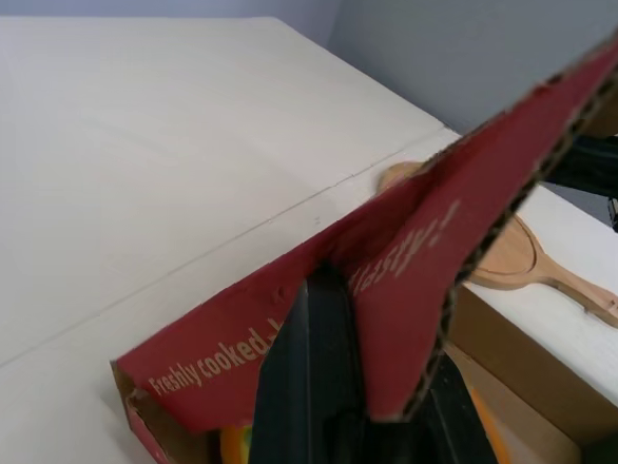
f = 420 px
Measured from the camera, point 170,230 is 328 millimetres away.
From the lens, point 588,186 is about 222 millimetres away.
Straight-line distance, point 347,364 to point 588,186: 219 millimetres.
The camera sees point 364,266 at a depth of 82 millimetres.
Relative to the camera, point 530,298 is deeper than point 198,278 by 124 millimetres.
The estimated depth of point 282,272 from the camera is 95 millimetres.
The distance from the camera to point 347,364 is 62 millimetres.
